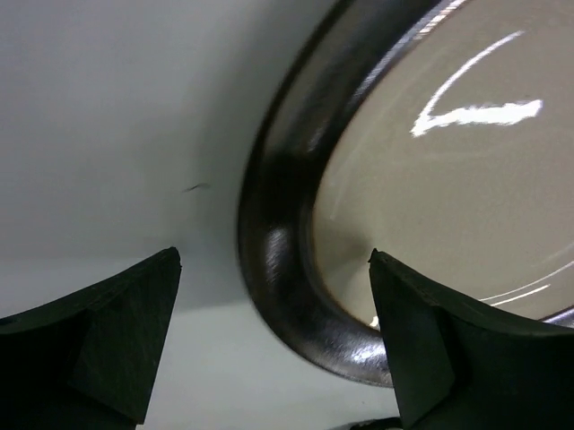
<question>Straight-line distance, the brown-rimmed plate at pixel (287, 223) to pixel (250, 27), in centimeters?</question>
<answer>Somewhere around 6.1 centimeters.</answer>
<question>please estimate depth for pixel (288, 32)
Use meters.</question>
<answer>I'd say 0.104 meters.</answer>
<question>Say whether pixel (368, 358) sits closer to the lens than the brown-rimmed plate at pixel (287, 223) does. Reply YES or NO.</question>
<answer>NO</answer>
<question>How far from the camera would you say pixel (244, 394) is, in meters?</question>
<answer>Its depth is about 0.236 meters.</answer>
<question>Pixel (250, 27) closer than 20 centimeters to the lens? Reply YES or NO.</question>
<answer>YES</answer>
